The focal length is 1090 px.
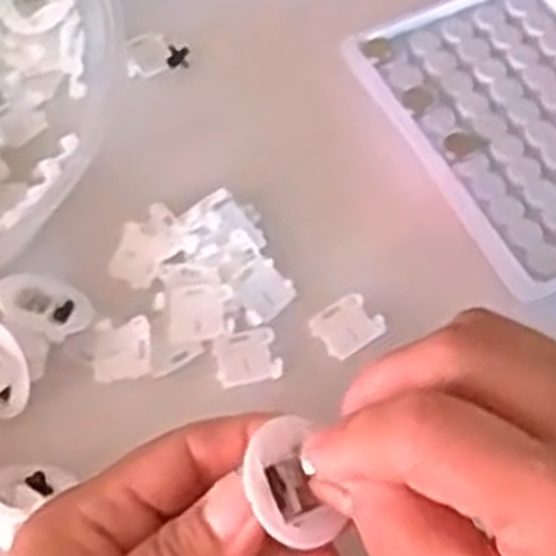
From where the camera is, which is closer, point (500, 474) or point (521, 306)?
point (500, 474)

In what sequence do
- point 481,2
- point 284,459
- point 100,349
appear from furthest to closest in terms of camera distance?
point 481,2 → point 100,349 → point 284,459

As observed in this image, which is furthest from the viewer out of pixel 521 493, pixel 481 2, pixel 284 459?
pixel 481 2

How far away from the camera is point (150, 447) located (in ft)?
0.948

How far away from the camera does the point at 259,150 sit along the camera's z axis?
414mm

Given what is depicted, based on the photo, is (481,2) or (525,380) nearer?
(525,380)

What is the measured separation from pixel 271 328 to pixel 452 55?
0.139m

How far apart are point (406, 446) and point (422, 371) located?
23 millimetres

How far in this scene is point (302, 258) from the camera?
387mm

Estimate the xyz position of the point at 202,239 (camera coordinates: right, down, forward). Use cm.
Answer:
(-2.6, -1.4, 37.7)

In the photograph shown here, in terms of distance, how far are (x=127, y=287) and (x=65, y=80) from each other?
9.6cm

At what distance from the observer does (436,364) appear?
0.805 ft

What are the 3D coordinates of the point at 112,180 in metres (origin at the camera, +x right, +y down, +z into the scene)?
(-0.062, -0.037, 0.408)

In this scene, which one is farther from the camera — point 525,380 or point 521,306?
point 521,306

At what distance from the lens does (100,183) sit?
0.408 metres

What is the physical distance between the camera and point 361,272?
38.3 centimetres

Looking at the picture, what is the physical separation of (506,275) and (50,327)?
0.512ft

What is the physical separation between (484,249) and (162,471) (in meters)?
0.153

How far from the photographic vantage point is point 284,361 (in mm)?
366

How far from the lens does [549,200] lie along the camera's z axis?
1.300ft

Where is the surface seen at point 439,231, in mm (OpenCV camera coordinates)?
(57, -16, 388)

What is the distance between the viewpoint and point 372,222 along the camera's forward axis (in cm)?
39.2

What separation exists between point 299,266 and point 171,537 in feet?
0.458
